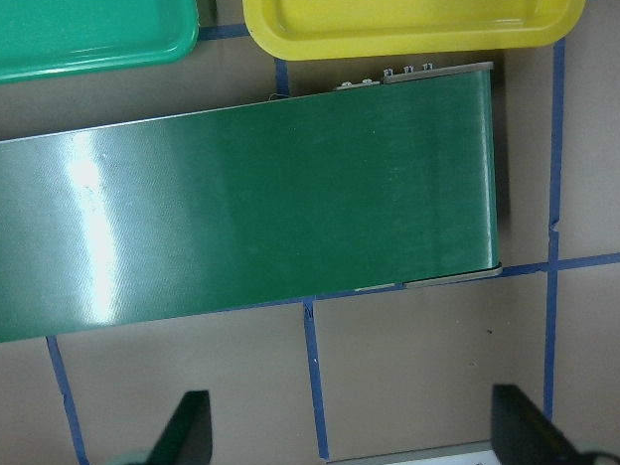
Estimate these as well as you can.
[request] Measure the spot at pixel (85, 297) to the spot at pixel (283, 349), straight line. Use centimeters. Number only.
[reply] 18.3
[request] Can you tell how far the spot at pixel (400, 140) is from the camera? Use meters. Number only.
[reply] 0.331
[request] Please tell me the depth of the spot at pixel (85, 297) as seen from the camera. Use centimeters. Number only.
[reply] 35.3
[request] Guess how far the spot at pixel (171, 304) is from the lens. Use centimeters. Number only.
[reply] 35.6
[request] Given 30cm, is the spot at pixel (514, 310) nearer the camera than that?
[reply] No.
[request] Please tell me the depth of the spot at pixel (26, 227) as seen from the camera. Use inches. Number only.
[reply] 13.3
